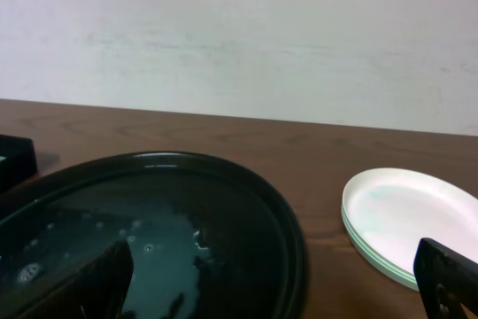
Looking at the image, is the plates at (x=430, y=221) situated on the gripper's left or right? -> right
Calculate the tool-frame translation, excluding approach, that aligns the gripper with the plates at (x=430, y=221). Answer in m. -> right by 0.202; down by 0.149
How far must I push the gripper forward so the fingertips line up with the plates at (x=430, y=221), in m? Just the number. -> 0.222
